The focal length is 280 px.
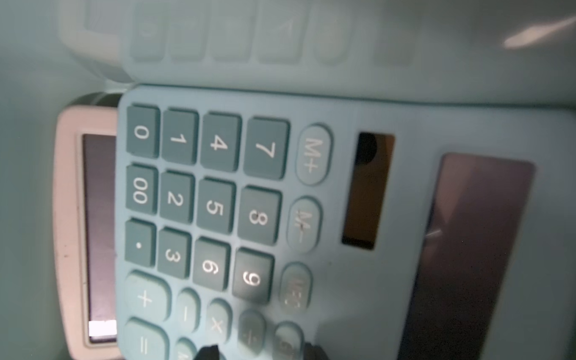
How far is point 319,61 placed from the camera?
8.2 cm

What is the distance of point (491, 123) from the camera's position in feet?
0.239

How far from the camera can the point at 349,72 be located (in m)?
0.081

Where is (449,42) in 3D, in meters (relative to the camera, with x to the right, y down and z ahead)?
(0.038, -0.030, 0.073)

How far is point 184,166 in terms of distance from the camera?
0.103 metres

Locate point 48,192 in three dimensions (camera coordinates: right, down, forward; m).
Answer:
(-0.102, 0.005, 0.112)

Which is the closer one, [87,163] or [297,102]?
[297,102]

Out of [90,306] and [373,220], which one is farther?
[90,306]

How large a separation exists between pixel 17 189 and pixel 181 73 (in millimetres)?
80

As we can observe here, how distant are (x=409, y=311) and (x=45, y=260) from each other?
0.145m

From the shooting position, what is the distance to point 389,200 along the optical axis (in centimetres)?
8.5

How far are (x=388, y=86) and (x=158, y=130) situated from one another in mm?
80

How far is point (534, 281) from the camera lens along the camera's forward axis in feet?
0.234

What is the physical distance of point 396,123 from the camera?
0.269 feet

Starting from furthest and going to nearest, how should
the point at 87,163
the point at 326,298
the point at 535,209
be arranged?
the point at 87,163 > the point at 326,298 > the point at 535,209

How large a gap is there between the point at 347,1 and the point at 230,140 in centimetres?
5.0

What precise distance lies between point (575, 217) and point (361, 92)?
55 mm

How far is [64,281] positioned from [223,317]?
3.08 inches

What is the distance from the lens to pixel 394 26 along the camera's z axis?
75 mm

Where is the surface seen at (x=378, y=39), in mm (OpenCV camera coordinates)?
(22, -33, 77)

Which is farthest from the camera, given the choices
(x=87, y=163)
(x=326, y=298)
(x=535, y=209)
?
(x=87, y=163)

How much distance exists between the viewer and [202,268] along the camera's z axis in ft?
0.336
